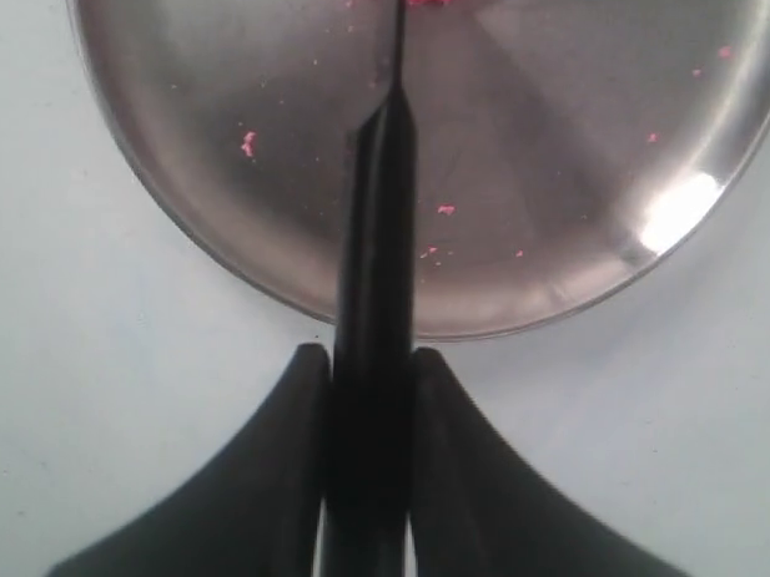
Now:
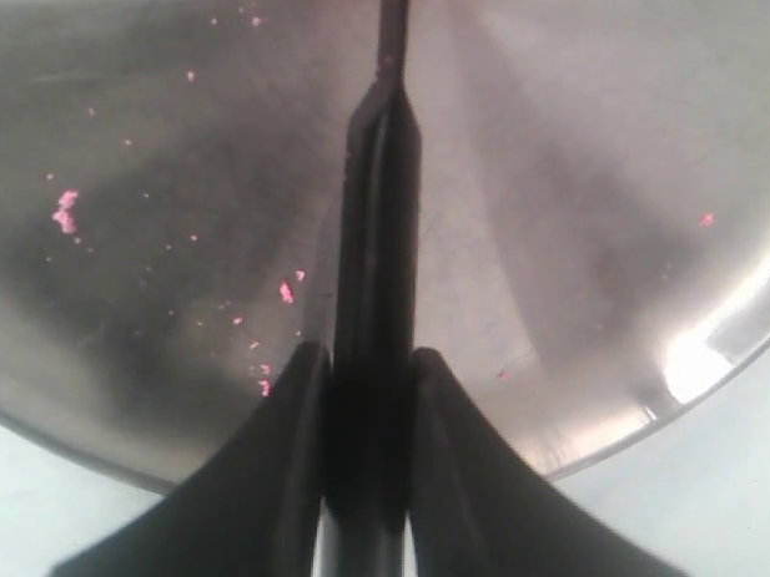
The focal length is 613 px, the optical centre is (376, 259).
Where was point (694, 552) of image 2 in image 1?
[676, 394]
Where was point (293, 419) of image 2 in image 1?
on the gripper
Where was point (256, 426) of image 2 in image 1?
on the gripper
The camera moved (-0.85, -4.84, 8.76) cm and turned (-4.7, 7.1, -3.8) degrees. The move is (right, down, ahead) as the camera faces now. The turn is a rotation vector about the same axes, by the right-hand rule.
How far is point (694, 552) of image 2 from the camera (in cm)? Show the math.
Match in image 1: (676, 394)
Lens distortion: small
Corrected for the turn = (676, 394) rotated by (4.7, -7.1, 3.8) degrees = (576, 353)
Disparity in y = 353 - 552 = -199 px
Pixels from centre = 353 - 259 = 94 px
Depth = (focal length * move down - pixels from centre * move ahead) / disparity = (613 * (-4.84) - 94 * 8.76) / (-199) = (-2966.92 - 823.44) / (-199) = -3790.36 / (-199) = 19.0 cm
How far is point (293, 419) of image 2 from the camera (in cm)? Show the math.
Match in image 1: it moves with the camera, so can't triangulate
Estimated depth ≈ 9.2 cm
